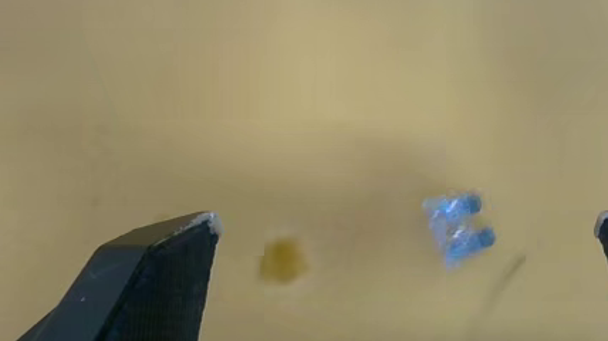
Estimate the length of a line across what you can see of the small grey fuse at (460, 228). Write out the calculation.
Actual span ≈ 1.6 cm
Edges: (448, 197), (471, 255)
Span in pixels = √((471 - 448)² + (255 - 197)²) = 62 px
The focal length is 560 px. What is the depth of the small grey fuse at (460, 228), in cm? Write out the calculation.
Depth = focal length × actual span / span in pixels = 560 × 1.6 / 62 = 14.5 cm
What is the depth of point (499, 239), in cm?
14.4
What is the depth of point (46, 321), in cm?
6.3
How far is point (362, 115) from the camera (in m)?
0.141
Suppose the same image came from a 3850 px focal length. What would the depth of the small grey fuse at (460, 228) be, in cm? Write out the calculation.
Depth = focal length × actual span / span in pixels = 3850 × 1.6 / 62 = 99.4 cm
